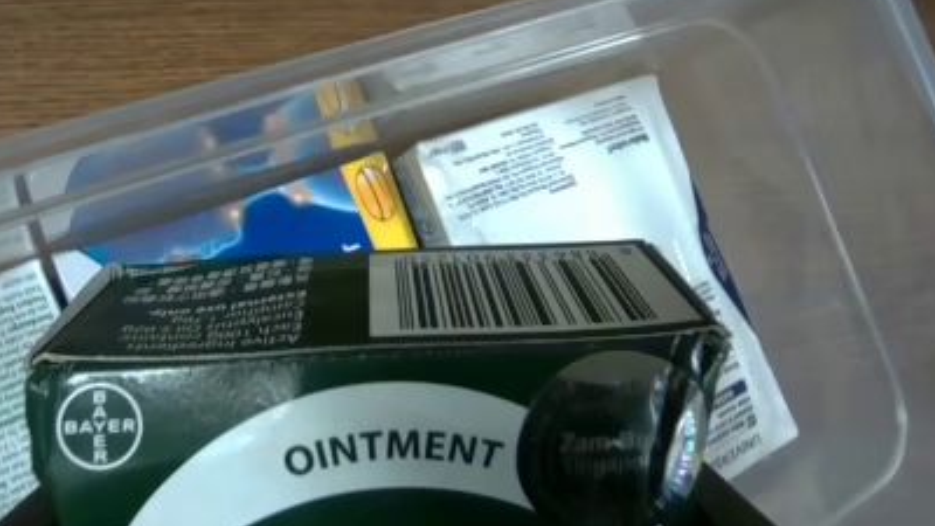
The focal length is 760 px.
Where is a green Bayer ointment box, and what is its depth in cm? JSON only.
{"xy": [358, 438], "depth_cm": 6.7}
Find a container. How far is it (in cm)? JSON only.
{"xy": [926, 485], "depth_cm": 27.0}
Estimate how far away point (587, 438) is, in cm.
6.8
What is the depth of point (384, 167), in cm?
18.6
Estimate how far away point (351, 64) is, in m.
0.228
